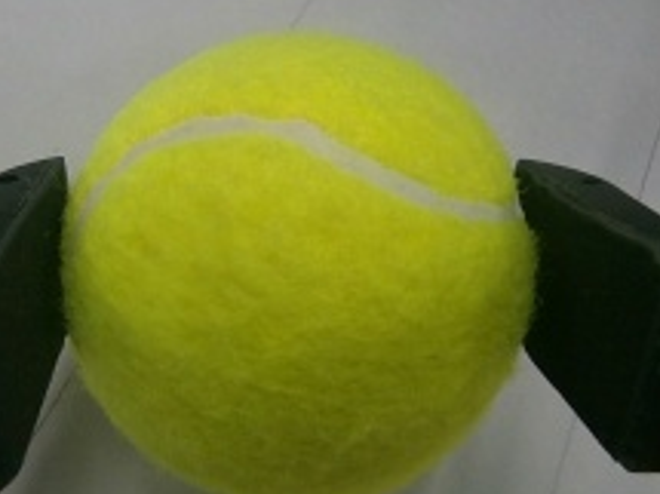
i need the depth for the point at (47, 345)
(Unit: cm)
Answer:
9.1 centimetres.
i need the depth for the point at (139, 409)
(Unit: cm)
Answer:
7.6 centimetres.
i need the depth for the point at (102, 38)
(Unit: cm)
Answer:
14.3 centimetres.
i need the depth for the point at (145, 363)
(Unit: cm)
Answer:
7.4 centimetres.
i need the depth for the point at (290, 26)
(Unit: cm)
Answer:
16.0 centimetres.
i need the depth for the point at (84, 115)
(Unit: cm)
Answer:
13.5 centimetres.
